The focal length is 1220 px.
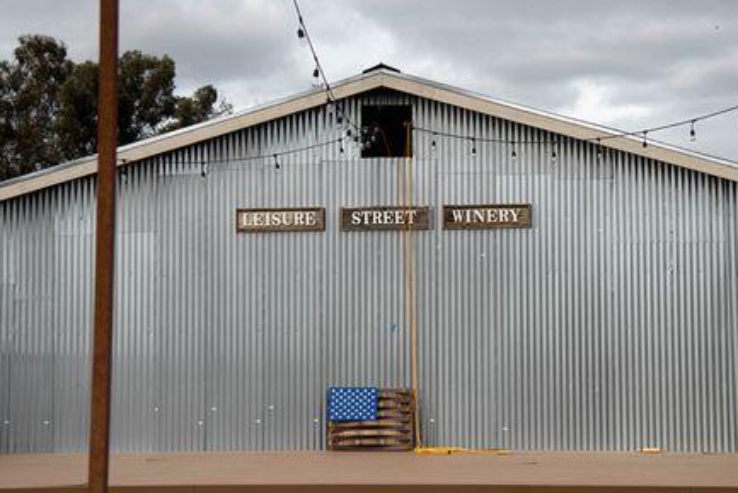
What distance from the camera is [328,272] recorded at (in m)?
15.9

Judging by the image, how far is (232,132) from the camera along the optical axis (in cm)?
1601

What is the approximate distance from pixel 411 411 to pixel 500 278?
6.71 ft

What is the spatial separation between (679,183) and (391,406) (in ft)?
15.3

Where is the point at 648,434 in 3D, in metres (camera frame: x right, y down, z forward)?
(3.51, 2.35, 15.27)

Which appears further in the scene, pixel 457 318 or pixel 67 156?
pixel 67 156

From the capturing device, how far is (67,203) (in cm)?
1613

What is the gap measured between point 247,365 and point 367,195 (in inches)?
106

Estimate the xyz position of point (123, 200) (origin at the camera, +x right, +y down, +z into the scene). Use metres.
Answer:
(-3.25, -0.61, 16.18)

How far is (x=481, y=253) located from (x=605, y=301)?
170 cm

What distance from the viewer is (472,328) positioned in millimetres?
15618

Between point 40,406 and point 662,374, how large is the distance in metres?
7.98

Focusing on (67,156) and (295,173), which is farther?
(67,156)

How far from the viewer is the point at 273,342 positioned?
15831 mm

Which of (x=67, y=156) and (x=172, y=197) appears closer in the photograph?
(x=172, y=197)

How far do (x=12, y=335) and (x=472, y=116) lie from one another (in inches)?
262

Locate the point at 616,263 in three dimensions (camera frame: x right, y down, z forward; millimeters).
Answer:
(3158, 218, 15523)

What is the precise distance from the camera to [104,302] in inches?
282

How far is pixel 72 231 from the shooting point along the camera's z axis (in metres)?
16.1

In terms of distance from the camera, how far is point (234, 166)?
16.1 metres

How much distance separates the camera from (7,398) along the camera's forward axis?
52.2ft
